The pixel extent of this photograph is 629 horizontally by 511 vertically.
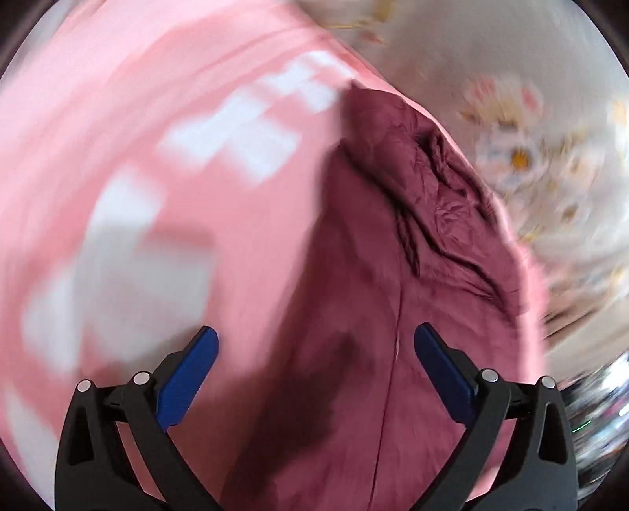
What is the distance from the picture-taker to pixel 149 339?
0.289 feet

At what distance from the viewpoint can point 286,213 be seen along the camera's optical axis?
0.163 meters

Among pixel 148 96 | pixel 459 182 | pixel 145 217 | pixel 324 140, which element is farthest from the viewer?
pixel 459 182

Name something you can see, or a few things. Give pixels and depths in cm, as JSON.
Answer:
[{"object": "dark maroon garment", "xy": [393, 275], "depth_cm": 17.5}]

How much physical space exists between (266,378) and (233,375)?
18mm

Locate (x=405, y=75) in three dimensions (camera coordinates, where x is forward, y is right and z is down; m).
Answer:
(0.367, 0.187, -0.372)

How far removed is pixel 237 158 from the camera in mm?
158

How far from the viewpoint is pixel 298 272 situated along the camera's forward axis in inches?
5.93

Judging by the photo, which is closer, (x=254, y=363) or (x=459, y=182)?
(x=254, y=363)

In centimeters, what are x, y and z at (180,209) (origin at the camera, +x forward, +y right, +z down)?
(12.1, -7.7, -2.7)

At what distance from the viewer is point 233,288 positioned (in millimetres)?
122

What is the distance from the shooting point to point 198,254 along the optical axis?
0.118 meters

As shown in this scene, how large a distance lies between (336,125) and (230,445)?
1.004 ft

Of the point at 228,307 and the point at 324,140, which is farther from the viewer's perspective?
the point at 324,140

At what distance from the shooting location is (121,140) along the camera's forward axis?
11.0 centimetres

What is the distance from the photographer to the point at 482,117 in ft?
1.209

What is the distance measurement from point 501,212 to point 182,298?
2.515 ft

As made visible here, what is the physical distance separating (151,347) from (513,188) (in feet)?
2.608
